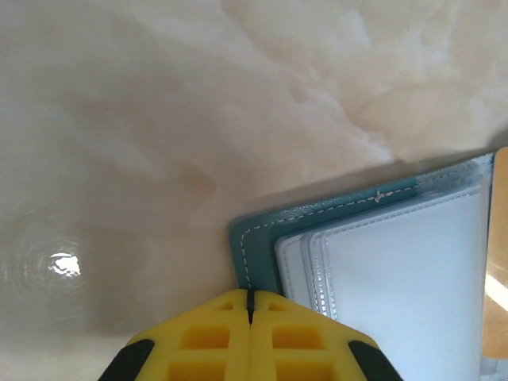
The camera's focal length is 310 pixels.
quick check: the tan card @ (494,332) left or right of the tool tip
Right
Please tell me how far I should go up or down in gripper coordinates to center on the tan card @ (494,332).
2.6 centimetres down
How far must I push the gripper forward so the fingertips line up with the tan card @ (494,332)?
1.2 centimetres
